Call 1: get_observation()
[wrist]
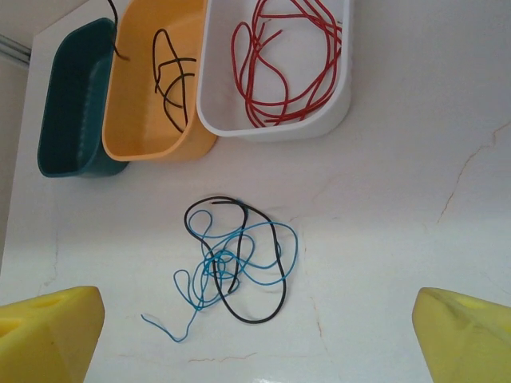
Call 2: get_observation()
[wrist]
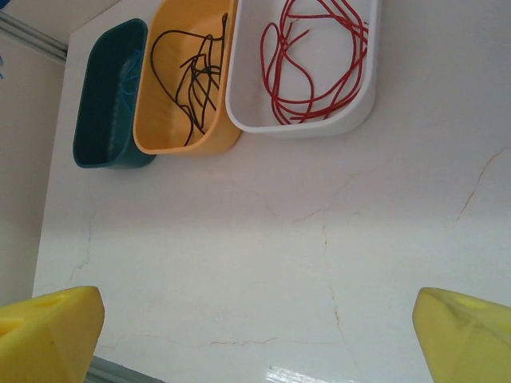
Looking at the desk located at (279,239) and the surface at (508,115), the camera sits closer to the surface at (508,115).
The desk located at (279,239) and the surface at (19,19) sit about 818mm from each other.
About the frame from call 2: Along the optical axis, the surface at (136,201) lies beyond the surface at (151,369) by 79mm.
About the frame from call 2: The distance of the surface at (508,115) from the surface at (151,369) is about 514mm.
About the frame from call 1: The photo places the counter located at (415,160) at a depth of 282mm.
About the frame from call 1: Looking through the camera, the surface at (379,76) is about 310mm away.
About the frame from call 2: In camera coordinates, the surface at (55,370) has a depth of 75mm.
